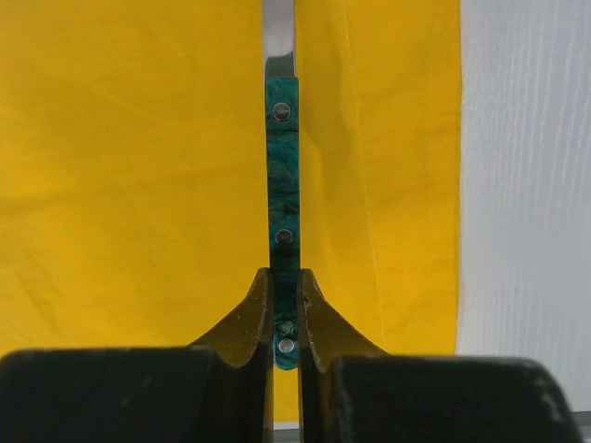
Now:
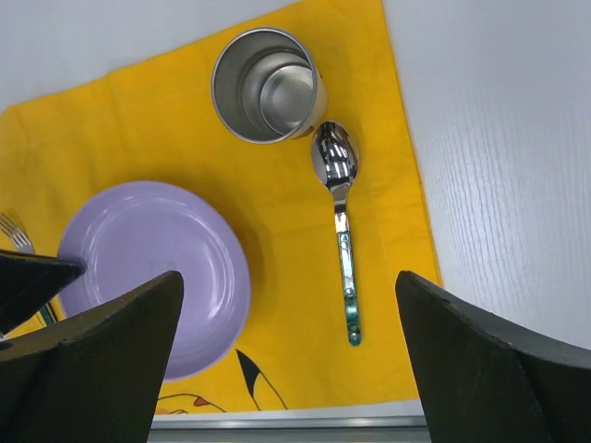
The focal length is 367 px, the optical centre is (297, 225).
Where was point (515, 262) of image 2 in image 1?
[588, 229]
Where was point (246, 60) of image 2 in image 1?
out of view
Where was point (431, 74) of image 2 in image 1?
out of view
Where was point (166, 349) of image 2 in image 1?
on the gripper
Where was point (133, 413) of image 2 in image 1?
on the gripper
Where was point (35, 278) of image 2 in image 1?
out of view
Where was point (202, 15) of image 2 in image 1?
out of view
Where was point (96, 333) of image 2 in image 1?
on the gripper
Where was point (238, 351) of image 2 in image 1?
hidden
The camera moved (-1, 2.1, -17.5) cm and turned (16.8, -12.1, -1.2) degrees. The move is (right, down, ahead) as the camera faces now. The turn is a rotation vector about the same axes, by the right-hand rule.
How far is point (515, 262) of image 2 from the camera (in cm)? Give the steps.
In image 1: (588, 229)
Lens distortion: small
Corrected for the turn = (588, 229) rotated by (-16.8, 12.1, 1.2) degrees = (766, 365)
Parallax in x = 766 - 515 = 251 px
Pixels from centre = 766 - 297 = 469 px
Depth = (focal length * move right - pixels from centre * move ahead) / parallax = (367 * (-1) - 469 * (-17.5)) / 251 = (-367 - (-8207.5)) / 251 = 7840.5 / 251 = 31.2 cm
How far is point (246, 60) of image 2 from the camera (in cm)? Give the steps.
In image 1: out of view, so can't triangulate
Depth ~ 28.0 cm
